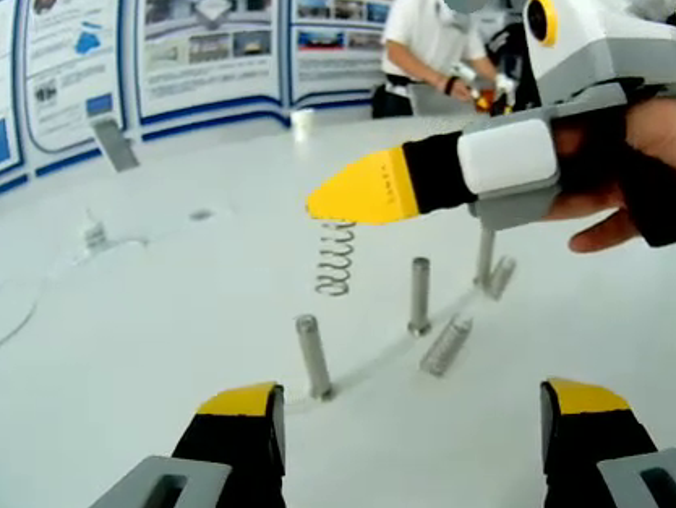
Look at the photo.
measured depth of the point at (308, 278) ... 31.8 cm
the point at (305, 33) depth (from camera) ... 202.4 cm
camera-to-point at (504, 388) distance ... 18.1 cm
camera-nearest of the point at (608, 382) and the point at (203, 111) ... the point at (608, 382)
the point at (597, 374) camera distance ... 17.0 cm
